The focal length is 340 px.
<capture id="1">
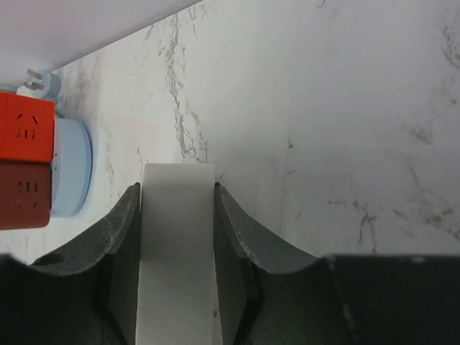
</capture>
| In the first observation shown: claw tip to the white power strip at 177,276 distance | 34 millimeters |
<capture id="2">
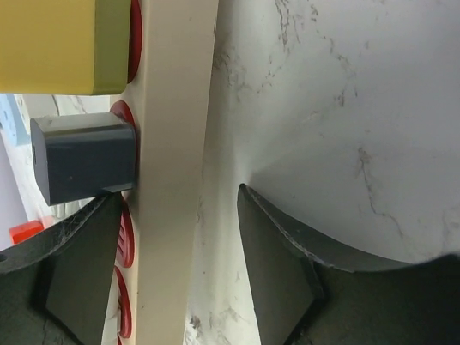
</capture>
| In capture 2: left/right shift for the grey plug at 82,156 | left by 33 millimeters |
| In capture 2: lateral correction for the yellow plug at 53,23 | left by 39 millimeters |
